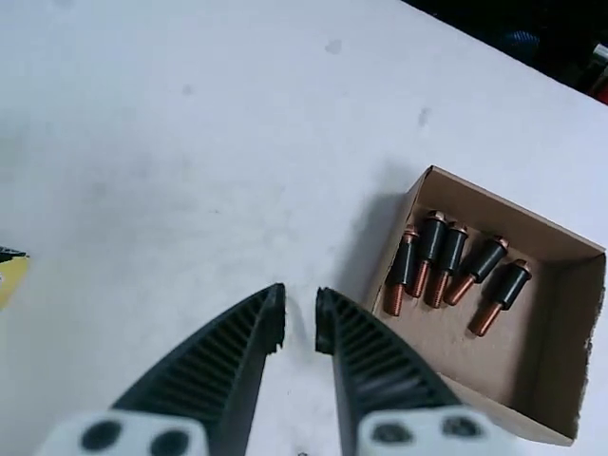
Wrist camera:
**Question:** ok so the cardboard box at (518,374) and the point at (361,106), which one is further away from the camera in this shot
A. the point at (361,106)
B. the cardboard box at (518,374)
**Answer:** A

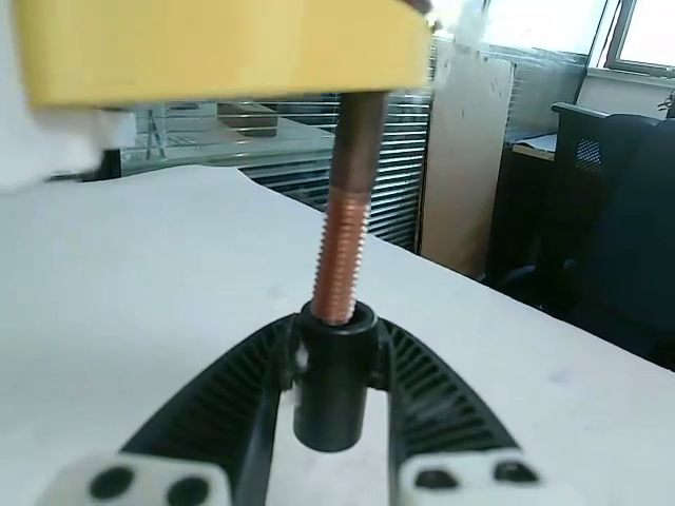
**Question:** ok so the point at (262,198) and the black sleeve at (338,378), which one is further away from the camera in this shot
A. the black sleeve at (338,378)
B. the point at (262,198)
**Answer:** B

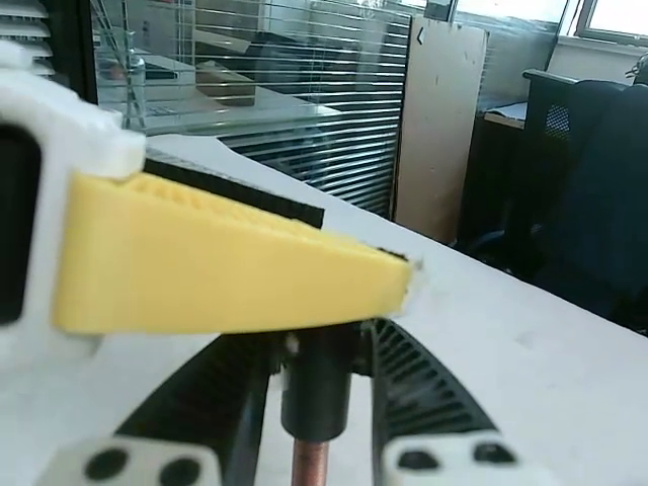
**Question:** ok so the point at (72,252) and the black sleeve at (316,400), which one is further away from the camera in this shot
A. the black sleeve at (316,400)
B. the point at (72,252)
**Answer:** A

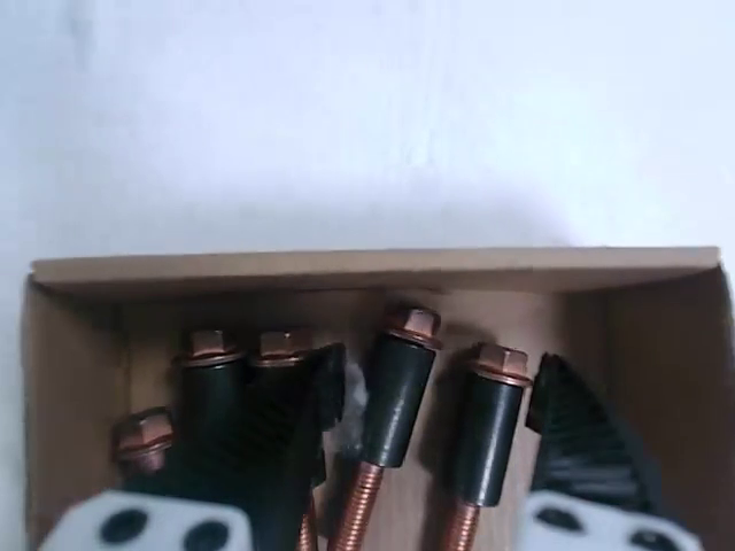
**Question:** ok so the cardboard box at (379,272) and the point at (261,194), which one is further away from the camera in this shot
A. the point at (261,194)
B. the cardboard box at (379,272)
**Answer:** A

